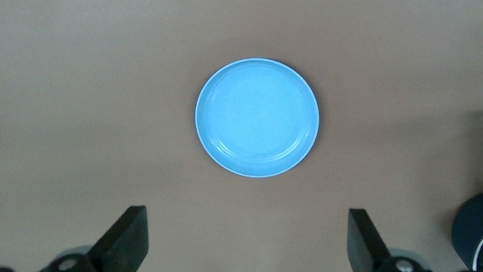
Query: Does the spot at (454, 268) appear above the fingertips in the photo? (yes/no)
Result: No.
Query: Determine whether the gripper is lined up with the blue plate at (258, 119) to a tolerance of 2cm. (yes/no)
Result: no
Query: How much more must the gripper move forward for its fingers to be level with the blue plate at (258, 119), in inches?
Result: 15.8in or so.
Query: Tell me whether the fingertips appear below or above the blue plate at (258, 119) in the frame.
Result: The fingertips appear below the blue plate at (258, 119) in the frame.
